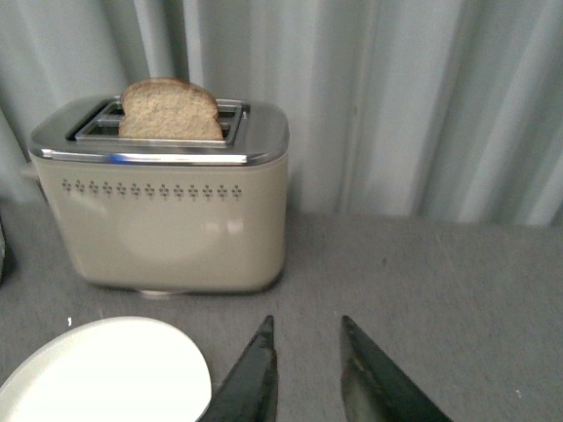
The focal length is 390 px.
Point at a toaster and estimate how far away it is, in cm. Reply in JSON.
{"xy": [156, 214], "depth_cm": 37.8}
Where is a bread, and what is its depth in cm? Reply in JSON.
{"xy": [163, 107], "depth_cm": 36.6}
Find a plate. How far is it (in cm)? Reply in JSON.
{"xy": [108, 395], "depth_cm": 35.0}
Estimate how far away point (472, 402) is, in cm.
34.9
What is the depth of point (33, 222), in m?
0.580
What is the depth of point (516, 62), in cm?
46.3
